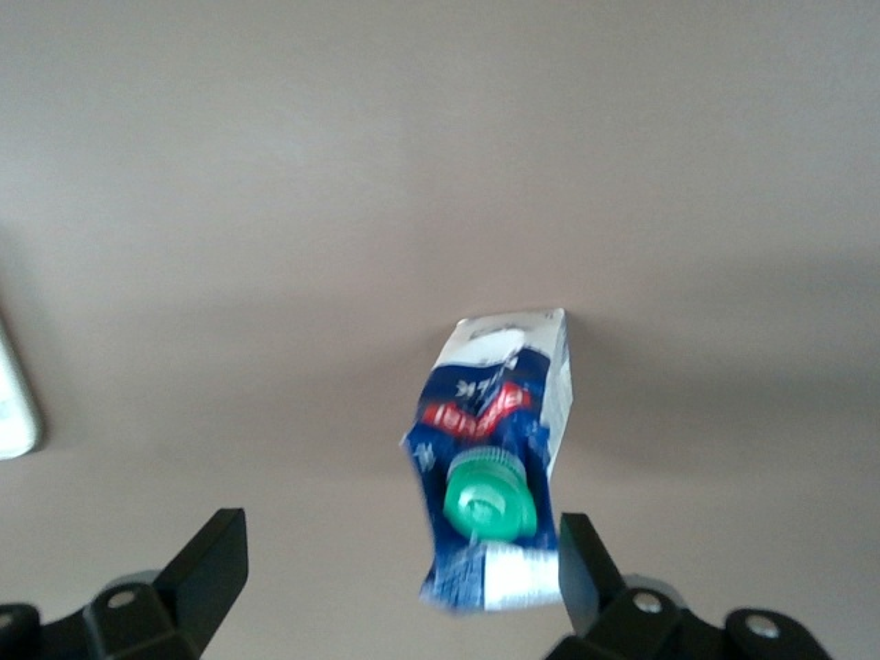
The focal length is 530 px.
[request] Relative to my fingertips, how far to the side is the green cap?
(1) right by 1.1 inches (2) left by 1.1 inches
[reply] 1
[request] What's the remaining forward stroke to the green cap?
(1) 1.1 inches (2) 0.7 inches
[reply] 1
